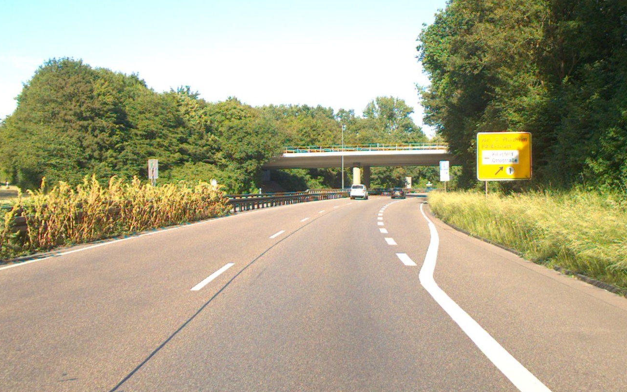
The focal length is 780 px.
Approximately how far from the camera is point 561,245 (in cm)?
1627

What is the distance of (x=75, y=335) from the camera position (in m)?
7.42

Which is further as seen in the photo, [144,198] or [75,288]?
[144,198]

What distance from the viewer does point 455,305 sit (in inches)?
389

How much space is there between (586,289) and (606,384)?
6.02 meters

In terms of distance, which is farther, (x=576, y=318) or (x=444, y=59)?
(x=444, y=59)

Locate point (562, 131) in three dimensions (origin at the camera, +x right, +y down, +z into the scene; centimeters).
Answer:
(1051, -261, 3245)

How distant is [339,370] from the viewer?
6274mm

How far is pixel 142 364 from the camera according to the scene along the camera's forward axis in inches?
250

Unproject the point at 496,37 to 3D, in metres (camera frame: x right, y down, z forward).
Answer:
(9.23, -7.61, 38.85)

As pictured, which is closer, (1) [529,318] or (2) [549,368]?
(2) [549,368]

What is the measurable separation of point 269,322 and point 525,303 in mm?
3694

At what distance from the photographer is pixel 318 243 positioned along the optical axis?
18944mm

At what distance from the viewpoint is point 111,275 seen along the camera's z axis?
12.0 m

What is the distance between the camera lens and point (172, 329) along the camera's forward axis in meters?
7.93

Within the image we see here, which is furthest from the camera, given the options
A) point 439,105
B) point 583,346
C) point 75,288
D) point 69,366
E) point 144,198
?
point 439,105

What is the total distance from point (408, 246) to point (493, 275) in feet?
19.3

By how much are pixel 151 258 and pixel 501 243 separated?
10.3 m

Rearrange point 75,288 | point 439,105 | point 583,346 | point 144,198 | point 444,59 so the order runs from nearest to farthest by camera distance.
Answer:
point 583,346
point 75,288
point 144,198
point 444,59
point 439,105

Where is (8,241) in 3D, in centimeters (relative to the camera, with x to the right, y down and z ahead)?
(-592, 83, 1560)

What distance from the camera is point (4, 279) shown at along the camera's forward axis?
36.3 ft

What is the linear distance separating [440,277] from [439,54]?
4745 cm

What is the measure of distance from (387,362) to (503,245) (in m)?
14.1
